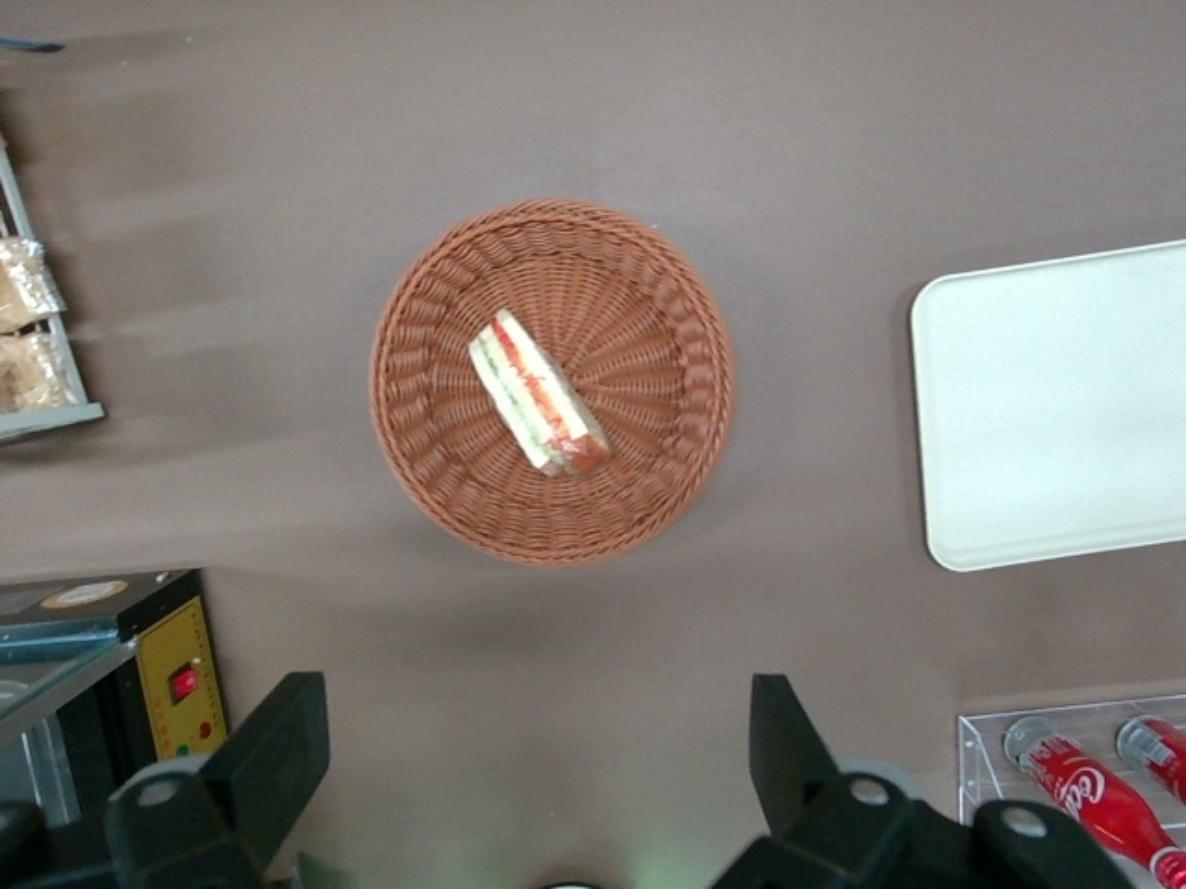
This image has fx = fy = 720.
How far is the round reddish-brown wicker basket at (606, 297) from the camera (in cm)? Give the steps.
Actual span ≈ 29.3 cm
Edge pixels: (552, 200), (552, 563)
Span in the image = 563 − 200 = 363 px
Distance = focal length × actual span / span in the image = 720 × 29.3 / 363 = 58.1 cm
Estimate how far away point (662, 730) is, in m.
0.69
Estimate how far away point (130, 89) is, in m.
0.59
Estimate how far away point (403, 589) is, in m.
0.66
